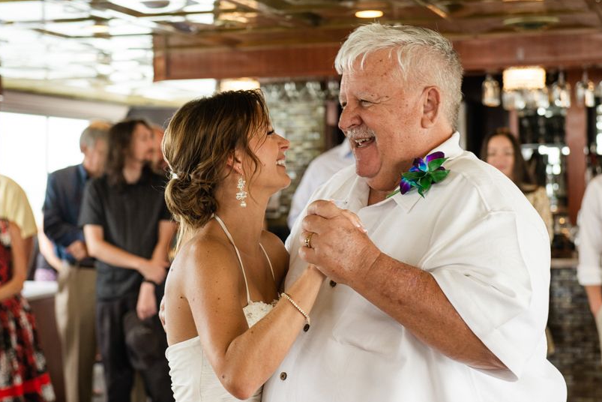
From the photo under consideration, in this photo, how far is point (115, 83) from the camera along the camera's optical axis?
9972 mm

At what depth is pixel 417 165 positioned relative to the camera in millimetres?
1774

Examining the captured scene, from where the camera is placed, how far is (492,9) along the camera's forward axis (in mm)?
4528

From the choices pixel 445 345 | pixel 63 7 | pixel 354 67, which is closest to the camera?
pixel 445 345

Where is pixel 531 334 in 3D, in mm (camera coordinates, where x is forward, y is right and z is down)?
(1604, 487, 283)

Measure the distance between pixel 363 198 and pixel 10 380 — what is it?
298 cm

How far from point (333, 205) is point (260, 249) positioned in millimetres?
467

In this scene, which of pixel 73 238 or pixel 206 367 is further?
pixel 73 238

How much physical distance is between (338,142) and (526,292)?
6.55 m

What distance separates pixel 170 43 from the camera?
226 inches

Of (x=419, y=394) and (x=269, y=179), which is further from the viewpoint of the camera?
(x=269, y=179)

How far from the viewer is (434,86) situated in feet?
6.08

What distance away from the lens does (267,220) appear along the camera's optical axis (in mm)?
7157

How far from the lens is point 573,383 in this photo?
4.79 m

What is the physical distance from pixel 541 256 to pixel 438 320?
0.29 m

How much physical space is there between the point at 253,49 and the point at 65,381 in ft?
9.03

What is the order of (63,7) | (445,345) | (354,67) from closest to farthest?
(445,345), (354,67), (63,7)

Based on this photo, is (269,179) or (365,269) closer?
(365,269)

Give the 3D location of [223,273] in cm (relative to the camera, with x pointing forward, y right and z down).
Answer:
(176, -18, 17)

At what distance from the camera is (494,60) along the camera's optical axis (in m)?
5.33

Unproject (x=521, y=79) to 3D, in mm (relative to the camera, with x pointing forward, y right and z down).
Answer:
(6105, 1761, -973)

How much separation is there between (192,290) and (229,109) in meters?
0.48

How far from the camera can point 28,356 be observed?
169 inches
